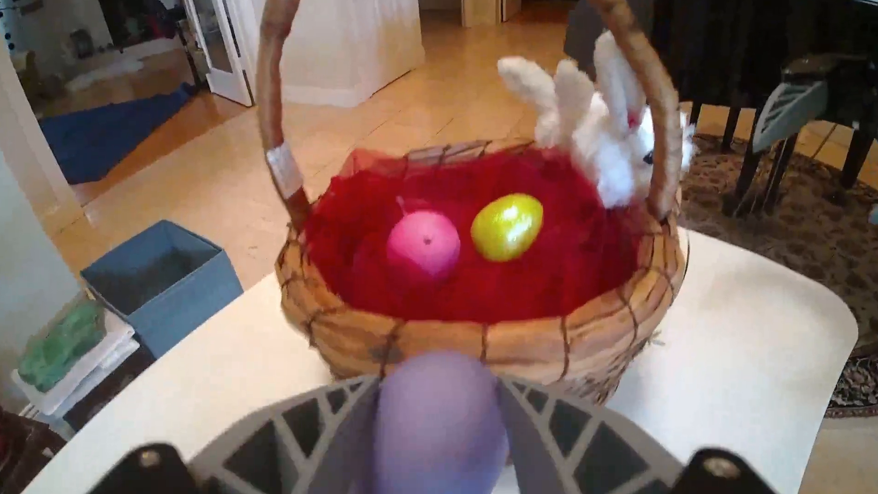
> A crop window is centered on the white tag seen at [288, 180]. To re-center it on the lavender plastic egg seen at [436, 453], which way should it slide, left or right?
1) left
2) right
2)
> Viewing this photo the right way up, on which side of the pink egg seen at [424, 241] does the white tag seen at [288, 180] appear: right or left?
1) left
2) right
1)
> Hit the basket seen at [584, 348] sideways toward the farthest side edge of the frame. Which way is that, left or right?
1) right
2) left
2)
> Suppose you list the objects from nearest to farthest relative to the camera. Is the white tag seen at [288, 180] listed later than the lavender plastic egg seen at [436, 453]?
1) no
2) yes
2)
